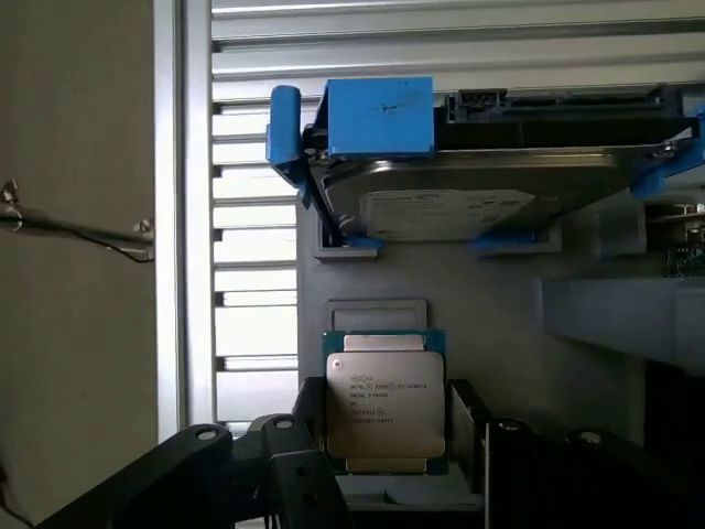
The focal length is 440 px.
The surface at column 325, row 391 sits 148 millimeters from the camera.
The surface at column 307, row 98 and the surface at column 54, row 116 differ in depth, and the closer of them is the surface at column 307, row 98.
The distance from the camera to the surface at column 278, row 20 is 272 millimeters.
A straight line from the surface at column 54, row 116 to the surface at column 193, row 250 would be 1204 millimeters long.
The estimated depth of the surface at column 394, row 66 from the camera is 269 millimeters.
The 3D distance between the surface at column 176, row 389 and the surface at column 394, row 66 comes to 240 millimeters.
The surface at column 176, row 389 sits 262 millimeters from the camera.
